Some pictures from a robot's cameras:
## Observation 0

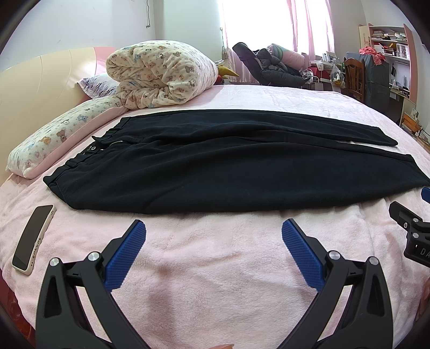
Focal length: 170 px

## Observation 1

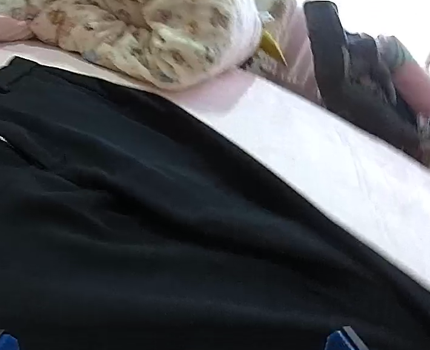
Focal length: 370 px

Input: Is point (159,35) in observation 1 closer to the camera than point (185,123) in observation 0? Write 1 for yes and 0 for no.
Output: 0
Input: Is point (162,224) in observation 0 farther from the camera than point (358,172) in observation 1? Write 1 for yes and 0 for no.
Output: 0
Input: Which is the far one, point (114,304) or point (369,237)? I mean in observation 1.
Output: point (369,237)
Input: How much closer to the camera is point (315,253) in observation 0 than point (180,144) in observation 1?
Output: 348 mm
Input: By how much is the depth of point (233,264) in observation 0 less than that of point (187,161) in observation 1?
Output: 268 mm
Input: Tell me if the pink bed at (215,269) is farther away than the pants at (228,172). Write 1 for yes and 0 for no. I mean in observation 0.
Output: 0
